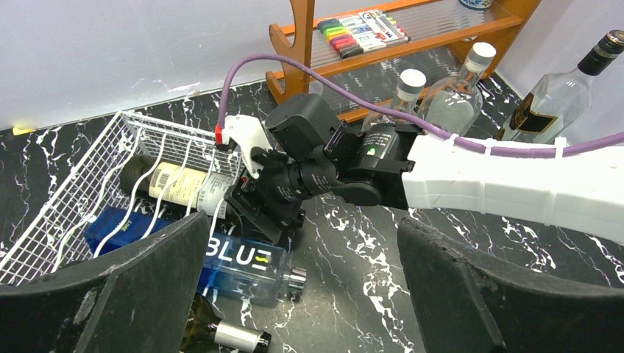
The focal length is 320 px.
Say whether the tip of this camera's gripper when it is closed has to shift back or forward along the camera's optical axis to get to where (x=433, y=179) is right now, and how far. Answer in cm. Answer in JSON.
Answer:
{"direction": "forward", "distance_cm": 12.5}

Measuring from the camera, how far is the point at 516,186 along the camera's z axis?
0.790 ft

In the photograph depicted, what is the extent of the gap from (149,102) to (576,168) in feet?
2.337

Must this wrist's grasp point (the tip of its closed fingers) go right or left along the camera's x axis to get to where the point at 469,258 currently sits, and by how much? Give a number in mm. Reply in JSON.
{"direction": "right", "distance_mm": 48}

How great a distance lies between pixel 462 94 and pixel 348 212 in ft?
0.869

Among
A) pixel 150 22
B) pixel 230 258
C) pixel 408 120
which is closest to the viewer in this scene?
pixel 408 120

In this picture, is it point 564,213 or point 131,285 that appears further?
point 564,213

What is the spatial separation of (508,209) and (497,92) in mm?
603

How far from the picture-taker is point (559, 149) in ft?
0.776

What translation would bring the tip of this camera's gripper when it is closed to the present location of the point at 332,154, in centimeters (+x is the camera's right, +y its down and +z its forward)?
(2.9, -4.4, 18.1)

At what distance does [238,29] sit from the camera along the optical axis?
63.5 centimetres

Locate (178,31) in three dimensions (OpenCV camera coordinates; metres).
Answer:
(-0.241, -0.280, 0.595)

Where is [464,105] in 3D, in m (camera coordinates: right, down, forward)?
(0.253, -0.118, 0.505)

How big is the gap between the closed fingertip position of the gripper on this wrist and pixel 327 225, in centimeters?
40.1

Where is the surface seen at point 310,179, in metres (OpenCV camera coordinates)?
(0.005, 0.000, 0.371)

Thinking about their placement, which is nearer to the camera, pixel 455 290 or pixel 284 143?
pixel 455 290

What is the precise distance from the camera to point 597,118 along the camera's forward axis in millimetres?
640

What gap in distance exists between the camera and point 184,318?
121 millimetres

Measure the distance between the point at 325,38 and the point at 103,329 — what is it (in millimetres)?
572

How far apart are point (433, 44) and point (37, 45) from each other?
683 mm

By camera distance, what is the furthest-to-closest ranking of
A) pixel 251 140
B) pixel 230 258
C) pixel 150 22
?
1. pixel 150 22
2. pixel 230 258
3. pixel 251 140

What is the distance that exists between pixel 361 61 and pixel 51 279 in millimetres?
534

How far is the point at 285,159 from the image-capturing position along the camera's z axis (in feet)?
1.315

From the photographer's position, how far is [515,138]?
1.770 feet

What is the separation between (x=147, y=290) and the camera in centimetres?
9.2

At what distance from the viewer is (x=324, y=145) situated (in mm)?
330
